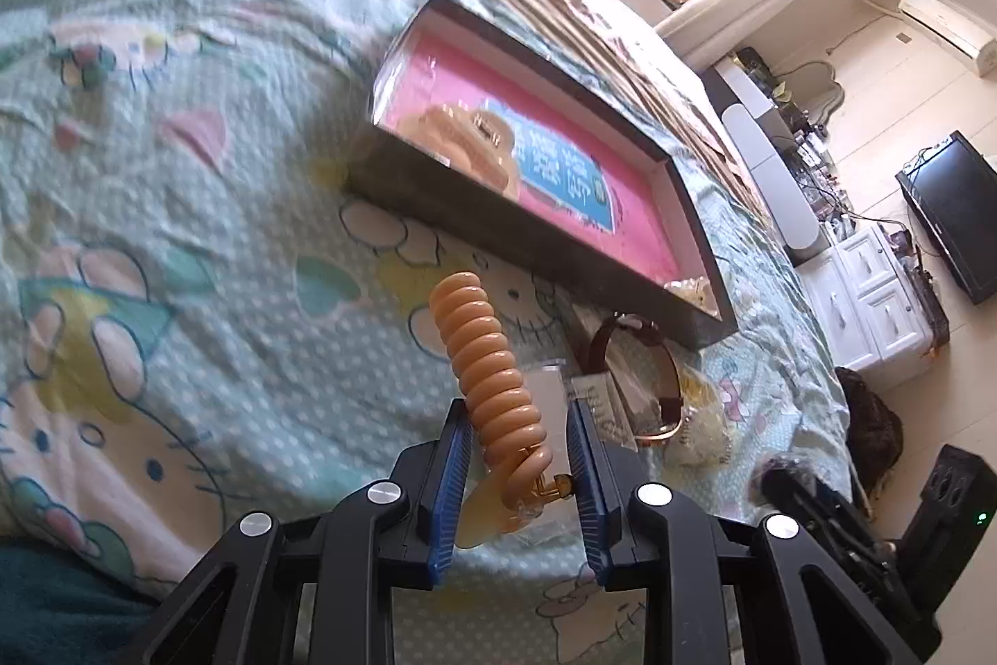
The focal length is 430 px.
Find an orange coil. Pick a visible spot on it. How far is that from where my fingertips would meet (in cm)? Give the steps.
Where the fingertips would meet: at (515, 423), depth: about 13.1 cm
Orange coil: at (504, 412), depth: about 10.7 cm
Ahead = object depth - fingertip depth = 10.7 - 13.1 = -2.4 cm
Right of the fingertips: about -0.3 cm
Down from the fingertips: about -0.9 cm
Distance = sqrt(ahead^2 + right^2 + down^2) = sqrt((-2.4)^2 + (-0.3)^2 + (-0.9)^2) = 2.6 cm
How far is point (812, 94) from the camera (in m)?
2.061
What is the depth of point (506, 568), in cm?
14.0
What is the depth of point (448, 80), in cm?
28.3
